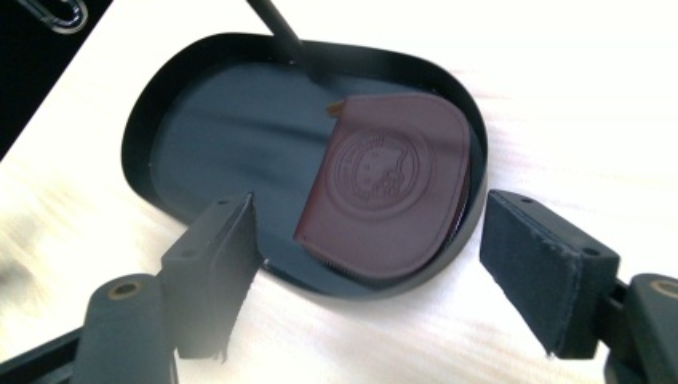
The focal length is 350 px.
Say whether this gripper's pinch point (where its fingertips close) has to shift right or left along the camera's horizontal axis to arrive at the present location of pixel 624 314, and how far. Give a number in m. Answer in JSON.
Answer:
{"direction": "right", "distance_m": 0.044}

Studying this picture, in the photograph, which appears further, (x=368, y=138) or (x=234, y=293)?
(x=368, y=138)

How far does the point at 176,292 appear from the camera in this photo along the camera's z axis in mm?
68

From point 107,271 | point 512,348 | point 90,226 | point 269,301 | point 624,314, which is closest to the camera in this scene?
point 624,314

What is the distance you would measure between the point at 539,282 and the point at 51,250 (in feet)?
1.326

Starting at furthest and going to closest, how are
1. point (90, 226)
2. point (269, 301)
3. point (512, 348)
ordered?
point (90, 226)
point (269, 301)
point (512, 348)

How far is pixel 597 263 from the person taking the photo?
0.066 meters

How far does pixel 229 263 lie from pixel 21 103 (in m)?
0.656

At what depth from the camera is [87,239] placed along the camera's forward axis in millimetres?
312

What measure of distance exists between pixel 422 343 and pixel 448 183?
83 mm

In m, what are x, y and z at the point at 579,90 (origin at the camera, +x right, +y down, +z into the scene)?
(0.135, -0.057, 0.192)

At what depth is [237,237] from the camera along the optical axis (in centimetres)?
8.5

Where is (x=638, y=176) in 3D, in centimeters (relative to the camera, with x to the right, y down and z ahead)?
(14.6, -0.7, 16.8)

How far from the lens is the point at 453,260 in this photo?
0.186 m

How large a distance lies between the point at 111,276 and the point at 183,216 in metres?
0.083

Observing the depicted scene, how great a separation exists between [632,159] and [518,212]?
0.133 metres

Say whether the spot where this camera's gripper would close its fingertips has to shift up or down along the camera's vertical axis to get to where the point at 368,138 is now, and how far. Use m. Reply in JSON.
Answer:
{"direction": "up", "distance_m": 0.037}

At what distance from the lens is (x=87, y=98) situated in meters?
0.402

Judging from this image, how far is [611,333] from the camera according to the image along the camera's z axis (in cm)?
6.6

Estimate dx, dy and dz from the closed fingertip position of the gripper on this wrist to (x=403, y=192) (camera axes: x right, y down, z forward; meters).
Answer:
(0.025, -0.006, 0.068)

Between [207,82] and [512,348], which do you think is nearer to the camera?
[512,348]

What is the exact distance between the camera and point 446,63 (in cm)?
23.2

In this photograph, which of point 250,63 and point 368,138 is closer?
point 368,138

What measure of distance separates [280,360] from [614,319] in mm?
180

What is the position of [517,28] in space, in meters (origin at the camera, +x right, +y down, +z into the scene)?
(0.114, -0.104, 0.220)

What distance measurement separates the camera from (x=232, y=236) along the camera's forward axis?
0.268 feet

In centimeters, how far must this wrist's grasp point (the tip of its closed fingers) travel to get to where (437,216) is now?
6.9
